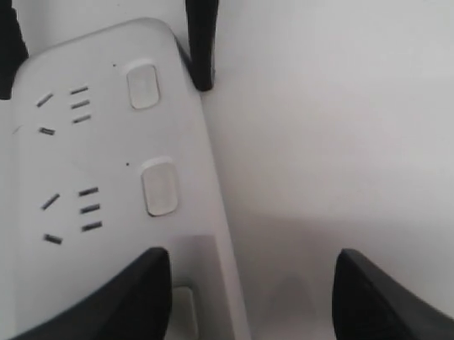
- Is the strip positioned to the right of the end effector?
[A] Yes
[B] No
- [B] No
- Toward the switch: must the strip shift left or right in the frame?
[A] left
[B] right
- [B] right
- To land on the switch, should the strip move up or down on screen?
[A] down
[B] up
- [A] down
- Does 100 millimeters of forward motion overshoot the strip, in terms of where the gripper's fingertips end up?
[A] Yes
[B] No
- [A] Yes
